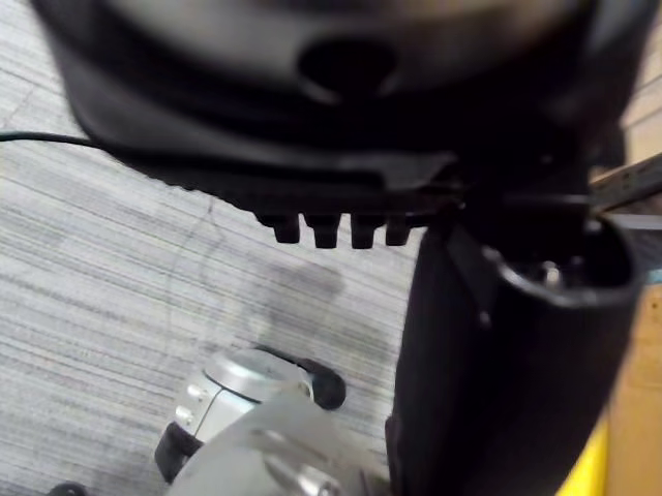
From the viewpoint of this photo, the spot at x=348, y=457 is 12 centimeters away.
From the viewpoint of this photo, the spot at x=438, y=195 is 6 centimeters away.
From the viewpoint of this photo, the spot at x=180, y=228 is 52 centimeters away.
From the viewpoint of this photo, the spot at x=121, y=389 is 48 centimeters away.
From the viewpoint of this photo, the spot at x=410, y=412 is 7 centimeters away.
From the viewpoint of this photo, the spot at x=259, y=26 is 4 centimeters away.
